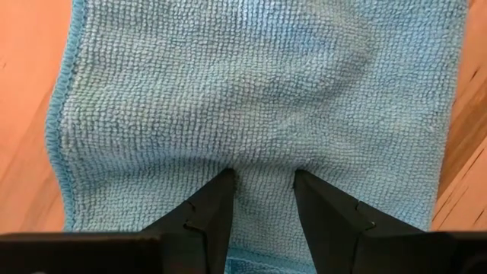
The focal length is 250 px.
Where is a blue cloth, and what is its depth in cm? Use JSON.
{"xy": [266, 87], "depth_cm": 9.8}
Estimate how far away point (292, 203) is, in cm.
11.0
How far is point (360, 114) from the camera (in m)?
0.10
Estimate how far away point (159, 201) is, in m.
0.11
